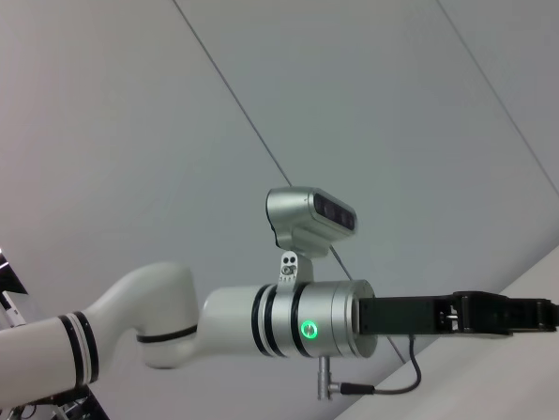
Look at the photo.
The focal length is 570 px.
**What's the depth of the gray wall at (x=169, y=126) in this frame, in cm? No need to be exact.**
Approx. 86 cm.

**Which object, pixel (x=552, y=382) or pixel (x=154, y=105), has more distance to the camera?**
Pixel (x=154, y=105).

**please estimate depth for pixel (x=408, y=103)
Use cm. No need to be exact.**
Approx. 94 cm.

**does pixel (x=5, y=136) exceed 50 cm in distance from the camera
Yes or no?**
Yes.

**Would you say pixel (x=372, y=135) sits under 200 cm away from the camera? Yes or no?**
Yes.

**What is the distance between the camera and pixel (x=117, y=390), in cm? No need to be exact.**
Approx. 81 cm.

**Estimate depth: pixel (x=5, y=201). Use cm. No need to be exact.**
Approx. 82 cm.

